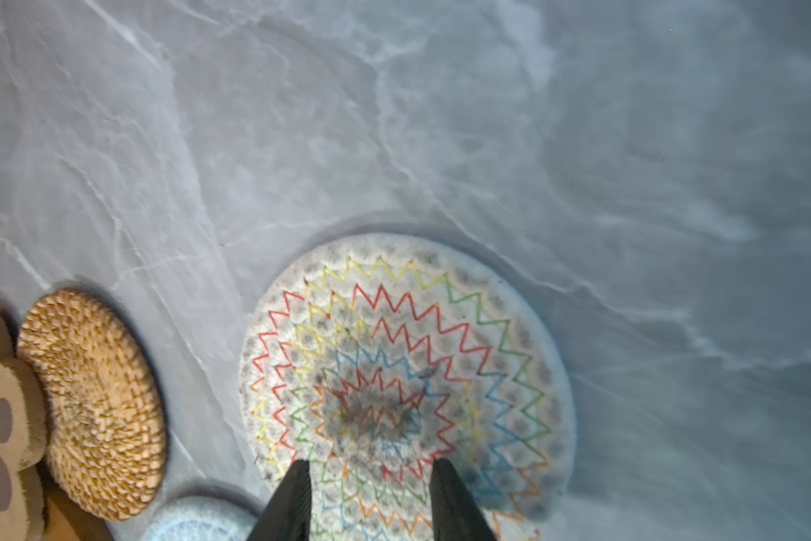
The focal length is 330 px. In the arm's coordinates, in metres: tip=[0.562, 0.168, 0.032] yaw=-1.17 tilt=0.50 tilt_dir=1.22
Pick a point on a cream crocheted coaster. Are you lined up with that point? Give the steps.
Cream crocheted coaster: at (406, 369)
Going straight down, the gripper lands at: (386, 454)
Offset right in the picture ≈ 0.006 m
Offset up in the picture ≈ 0.028 m
Picture right, in the arm's axes = (cos(yaw), sin(yaw)) = (cos(-1.17), sin(-1.17)) = (0.390, -0.921)
Picture up, in the arm's axes = (-sin(yaw), cos(yaw)) = (0.921, 0.390)
Move = offset right × picture right + offset up × picture up = 0.006 × (0.390, -0.921) + 0.028 × (0.921, 0.390) = (0.028, 0.005) m
Goal = tip + move = (0.562, 0.168) + (0.028, 0.005) = (0.590, 0.173) m
Distance to move = √(0.028² + 0.005²) = 0.028 m
Lined up (within 0.02 m)? 0.028 ≥ 0.02, so no
